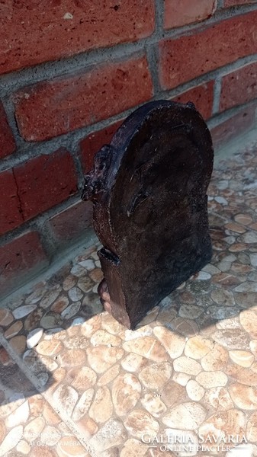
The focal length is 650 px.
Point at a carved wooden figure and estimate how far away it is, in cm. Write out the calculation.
Location: (151, 206)
Endpoints: (133, 327), (167, 103)
Apparent span = √((167 - 133)² + (327 - 103)²) = 227 px
Real span ≈ 27.5 cm
Distance from the camera = focal length × real span / apparent span = 650 × 27.5 / 227 = 78.7 cm
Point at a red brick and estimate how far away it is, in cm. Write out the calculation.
Location: (81, 99)
Endpoints: (17, 120), (150, 76)
Apparent span = √((150 - 17)² + (120 - 76)²) = 140 px
Real span ≈ 18.7 cm
Distance from the camera = focal length × real span / apparent span = 650 × 18.7 / 140 = 86.8 cm
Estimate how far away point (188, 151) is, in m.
0.790
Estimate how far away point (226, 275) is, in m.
0.883
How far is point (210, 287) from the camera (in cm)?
86.9
